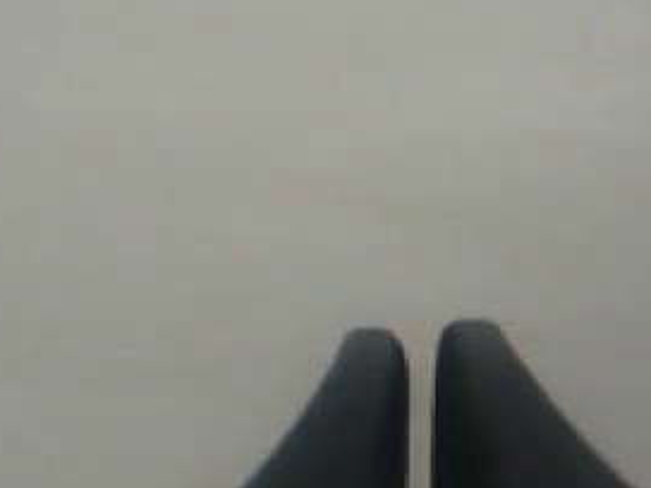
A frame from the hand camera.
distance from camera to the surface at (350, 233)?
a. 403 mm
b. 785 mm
a

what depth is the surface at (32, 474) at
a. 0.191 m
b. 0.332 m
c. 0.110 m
b

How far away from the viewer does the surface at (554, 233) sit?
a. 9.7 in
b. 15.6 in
b

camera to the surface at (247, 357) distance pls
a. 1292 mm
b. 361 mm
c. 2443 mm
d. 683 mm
b

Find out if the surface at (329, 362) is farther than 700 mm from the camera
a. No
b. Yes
a

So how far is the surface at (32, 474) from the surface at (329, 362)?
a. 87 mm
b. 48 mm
a

